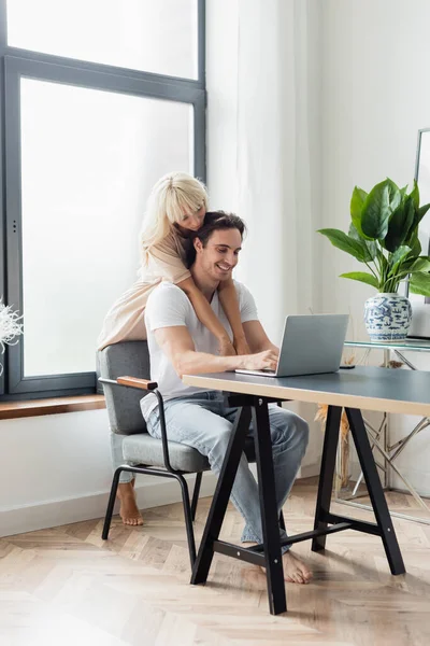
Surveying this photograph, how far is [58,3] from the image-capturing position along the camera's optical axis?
12.5 feet

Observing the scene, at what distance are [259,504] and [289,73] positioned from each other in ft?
7.41

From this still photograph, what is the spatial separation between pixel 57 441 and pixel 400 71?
231 cm

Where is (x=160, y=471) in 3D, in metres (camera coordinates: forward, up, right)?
(3.02, -0.53, -0.19)

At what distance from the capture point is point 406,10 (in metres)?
3.95

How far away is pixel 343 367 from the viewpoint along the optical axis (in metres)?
2.84

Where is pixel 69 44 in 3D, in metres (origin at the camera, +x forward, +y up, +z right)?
(3.82, 1.25, -0.65)

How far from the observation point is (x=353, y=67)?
165 inches

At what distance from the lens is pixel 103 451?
364cm

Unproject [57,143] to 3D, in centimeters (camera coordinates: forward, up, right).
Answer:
(379, 80, -70)

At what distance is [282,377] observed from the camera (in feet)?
8.33

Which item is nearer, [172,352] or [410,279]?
[172,352]

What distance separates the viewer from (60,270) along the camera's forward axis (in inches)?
150

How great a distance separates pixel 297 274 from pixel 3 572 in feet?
6.58

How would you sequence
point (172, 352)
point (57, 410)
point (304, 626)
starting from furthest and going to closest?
point (57, 410), point (172, 352), point (304, 626)

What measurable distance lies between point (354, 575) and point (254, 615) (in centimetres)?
49

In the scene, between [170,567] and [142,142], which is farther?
[142,142]

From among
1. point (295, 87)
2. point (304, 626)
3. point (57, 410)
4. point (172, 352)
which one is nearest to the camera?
point (304, 626)

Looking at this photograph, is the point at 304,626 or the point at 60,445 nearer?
the point at 304,626

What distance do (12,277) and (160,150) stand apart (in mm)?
1039

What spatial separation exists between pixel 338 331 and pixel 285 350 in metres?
0.22

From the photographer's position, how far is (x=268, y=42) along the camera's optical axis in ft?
13.2

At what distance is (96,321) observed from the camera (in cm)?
394
